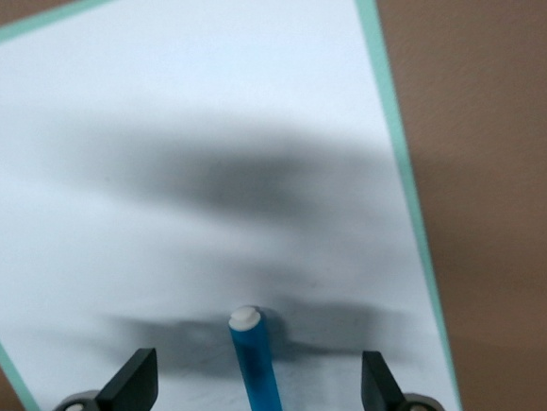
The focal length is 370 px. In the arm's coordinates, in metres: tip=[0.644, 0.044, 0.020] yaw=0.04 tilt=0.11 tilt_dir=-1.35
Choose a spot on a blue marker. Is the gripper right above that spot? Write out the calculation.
Blue marker: pixel (259, 379)
Going straight down, the gripper lands at: (263, 352)
Error right in the image ≈ -0.003 m
Error up in the image ≈ -0.014 m
Image right, in the arm's axes = (cos(yaw), sin(yaw)) = (cos(0.04), sin(0.04)) = (0.999, 0.040)
Image up, in the arm's axes = (-sin(yaw), cos(yaw)) = (-0.040, 0.999)
Move = error right × image right + error up × image up = -0.003 × (0.999, 0.040) + (-0.014) × (-0.040, 0.999) = (-0.002, -0.014) m
Goal = tip + move = (0.644, 0.044) + (-0.002, -0.014) = (0.642, 0.030) m
Length of the move = √((-0.002)² + (-0.014)²) = 0.014 m
Lined up (within 0.02 m)? 0.014 < 0.02, so yes
